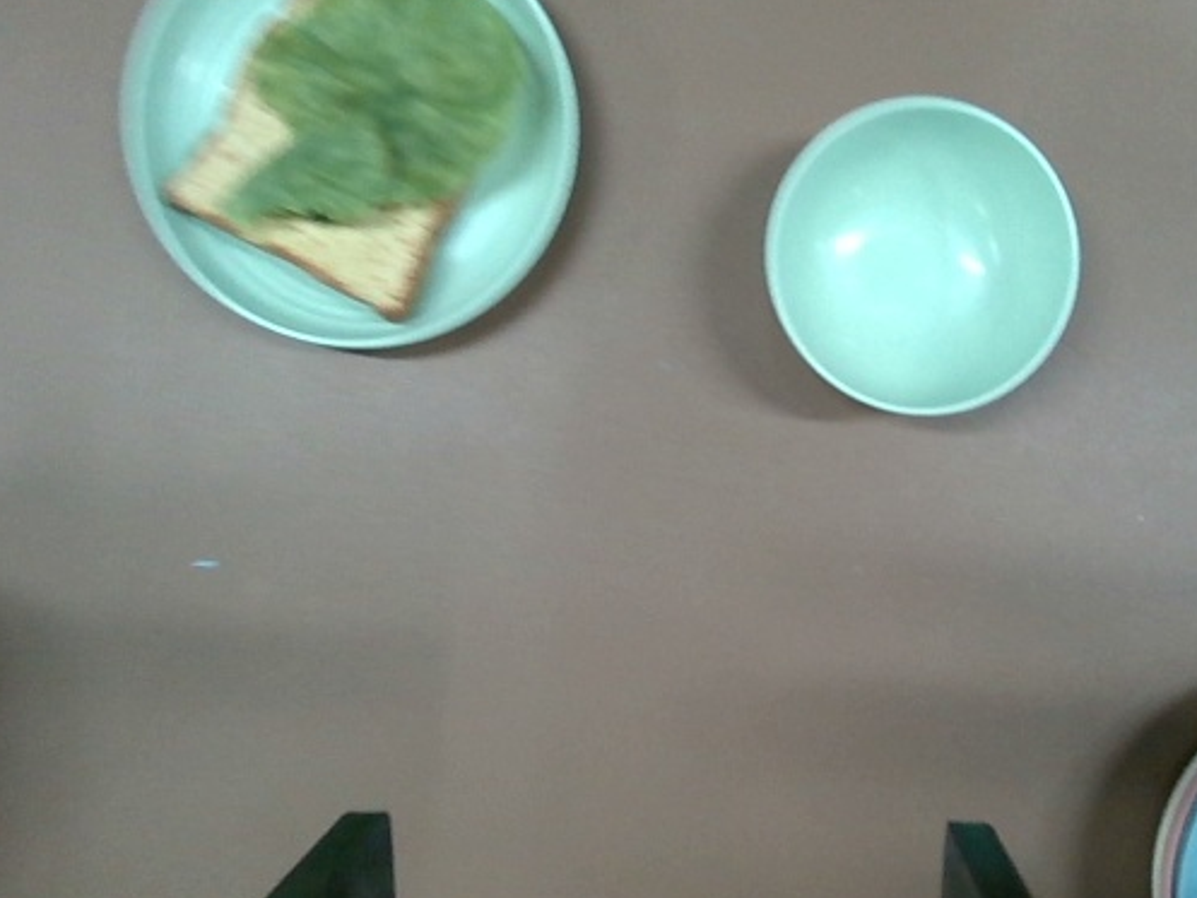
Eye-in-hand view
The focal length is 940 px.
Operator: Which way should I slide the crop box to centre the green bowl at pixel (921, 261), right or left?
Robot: Right
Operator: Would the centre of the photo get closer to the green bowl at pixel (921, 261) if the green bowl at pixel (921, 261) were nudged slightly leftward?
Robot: Yes
